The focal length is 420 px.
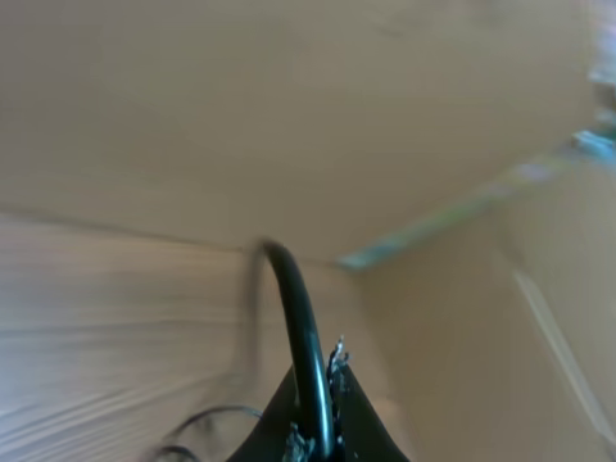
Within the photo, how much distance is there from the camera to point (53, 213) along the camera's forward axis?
611 millimetres

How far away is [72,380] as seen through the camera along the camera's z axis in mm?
535

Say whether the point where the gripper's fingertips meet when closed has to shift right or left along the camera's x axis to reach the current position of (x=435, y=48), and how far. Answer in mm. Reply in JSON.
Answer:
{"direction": "right", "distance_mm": 166}

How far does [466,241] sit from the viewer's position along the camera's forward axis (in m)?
1.078

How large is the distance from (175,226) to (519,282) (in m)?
0.798

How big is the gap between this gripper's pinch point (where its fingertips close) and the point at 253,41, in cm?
43.9

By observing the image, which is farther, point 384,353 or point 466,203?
point 384,353

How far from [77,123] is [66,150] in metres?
0.049

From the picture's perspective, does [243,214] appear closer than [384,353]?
Yes

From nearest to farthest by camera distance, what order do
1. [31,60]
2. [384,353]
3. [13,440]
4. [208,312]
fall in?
1. [31,60]
2. [13,440]
3. [208,312]
4. [384,353]

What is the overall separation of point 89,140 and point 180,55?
0.541 ft

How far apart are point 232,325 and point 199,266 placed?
0.420ft

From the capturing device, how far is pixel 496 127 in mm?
773

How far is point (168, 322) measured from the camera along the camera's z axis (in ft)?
2.246

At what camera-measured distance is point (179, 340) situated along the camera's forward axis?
0.683 meters

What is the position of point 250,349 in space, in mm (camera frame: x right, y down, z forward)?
(-108, 225, 796)

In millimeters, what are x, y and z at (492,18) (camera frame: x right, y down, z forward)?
(238, -274, 524)

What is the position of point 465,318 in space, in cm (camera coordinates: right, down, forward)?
(40.5, 22.7, 105.4)

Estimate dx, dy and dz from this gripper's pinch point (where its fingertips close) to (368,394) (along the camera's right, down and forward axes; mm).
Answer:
(148, 371, 928)

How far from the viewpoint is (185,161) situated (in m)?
0.600

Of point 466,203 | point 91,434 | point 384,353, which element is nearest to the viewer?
point 91,434

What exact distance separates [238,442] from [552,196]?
86.3 centimetres

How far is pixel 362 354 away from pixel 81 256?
0.726m

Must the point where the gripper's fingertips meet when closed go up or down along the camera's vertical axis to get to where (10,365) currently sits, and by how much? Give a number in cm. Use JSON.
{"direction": "down", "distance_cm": 12.2}

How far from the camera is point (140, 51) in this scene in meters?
0.429

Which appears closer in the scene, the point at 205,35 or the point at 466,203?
the point at 205,35

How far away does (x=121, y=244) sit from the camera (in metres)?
0.688
